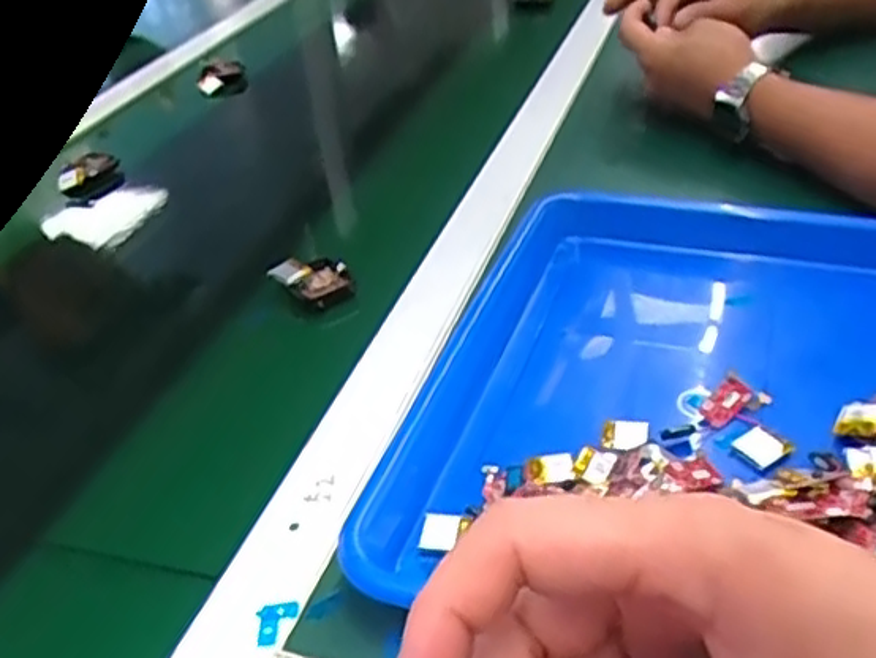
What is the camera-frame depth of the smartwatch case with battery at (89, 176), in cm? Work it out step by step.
Edges: (58, 190), (120, 160)
Real size across the view ≈ 5.6 cm
Apparent size = √((120 − 58)² + (190 − 160)²) = 69 px
Focal length ≈ 890 px
Distance from the camera = focal length × real size ÷ apparent size = 890 × 5.6 ÷ 69 = 72.2 cm
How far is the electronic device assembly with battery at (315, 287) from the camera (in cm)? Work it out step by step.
Edges: (267, 276), (351, 276)
Real size across the view ≈ 5.3 cm
Apparent size = 351 − 267 = 84 px
Distance from the camera = focal length × real size ÷ apparent size = 890 × 5.3 ÷ 84 = 56.2 cm
